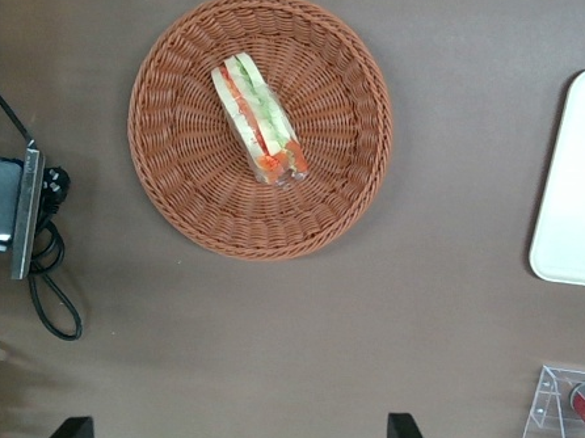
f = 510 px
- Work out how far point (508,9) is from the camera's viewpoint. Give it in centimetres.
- 57.2 centimetres
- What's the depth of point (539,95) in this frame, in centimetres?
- 59.1 centimetres
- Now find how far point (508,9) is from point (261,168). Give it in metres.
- 0.343 metres
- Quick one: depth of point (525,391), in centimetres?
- 67.8 centimetres
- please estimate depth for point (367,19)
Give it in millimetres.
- 582 millimetres
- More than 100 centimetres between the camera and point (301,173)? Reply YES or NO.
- NO
